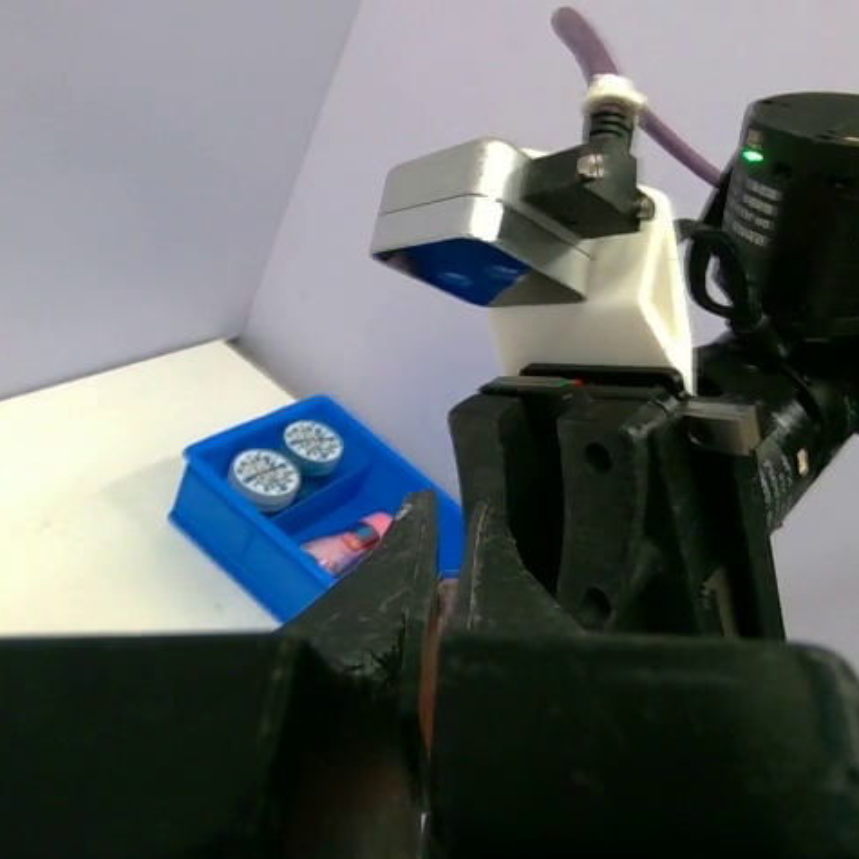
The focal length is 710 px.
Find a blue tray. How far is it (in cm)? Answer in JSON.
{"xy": [254, 543], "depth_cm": 62.0}
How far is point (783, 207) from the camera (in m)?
0.191
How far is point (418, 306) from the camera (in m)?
0.834
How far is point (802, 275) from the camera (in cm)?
19.7
